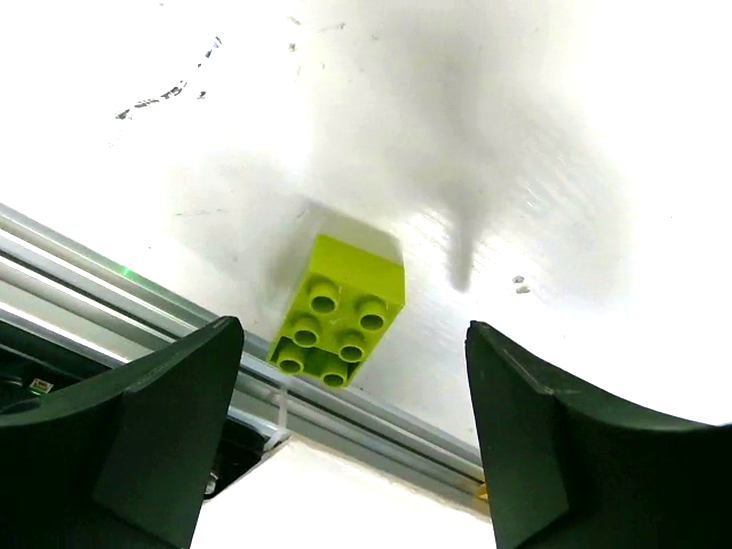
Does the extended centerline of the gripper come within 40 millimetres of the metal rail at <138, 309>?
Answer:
No
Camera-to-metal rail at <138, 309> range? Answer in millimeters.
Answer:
~175 millimetres
